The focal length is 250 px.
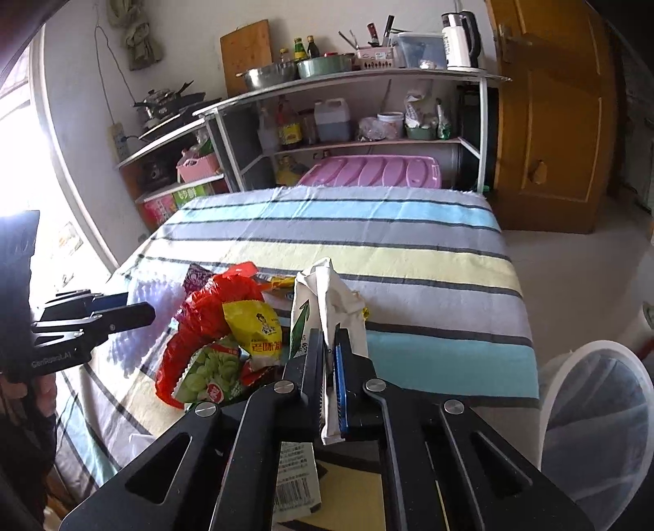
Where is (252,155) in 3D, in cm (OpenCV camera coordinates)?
(-35.0, -57.7, 108.1)

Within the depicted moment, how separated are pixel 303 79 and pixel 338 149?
19.08 inches

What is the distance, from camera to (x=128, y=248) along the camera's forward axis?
43.79 inches

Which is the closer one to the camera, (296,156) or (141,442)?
(141,442)

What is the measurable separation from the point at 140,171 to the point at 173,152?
0.892 ft

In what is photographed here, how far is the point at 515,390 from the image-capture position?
124mm

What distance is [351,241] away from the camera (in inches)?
10.99

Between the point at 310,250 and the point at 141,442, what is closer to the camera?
the point at 141,442

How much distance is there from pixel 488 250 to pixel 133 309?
32.8 cm

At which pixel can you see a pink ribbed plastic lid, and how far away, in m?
(372, 172), 0.898 m

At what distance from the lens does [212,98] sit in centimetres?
105.9

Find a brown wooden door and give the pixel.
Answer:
(560,122)

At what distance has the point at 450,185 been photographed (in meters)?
1.228

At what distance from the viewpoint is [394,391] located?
0.245ft

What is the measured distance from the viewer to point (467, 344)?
16.1 cm

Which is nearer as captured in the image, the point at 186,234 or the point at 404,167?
the point at 186,234

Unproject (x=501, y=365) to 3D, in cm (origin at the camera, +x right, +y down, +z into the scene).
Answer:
(12.7, 6.5, 14.0)

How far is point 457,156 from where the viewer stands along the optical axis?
1061 millimetres

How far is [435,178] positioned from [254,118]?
3.079 ft
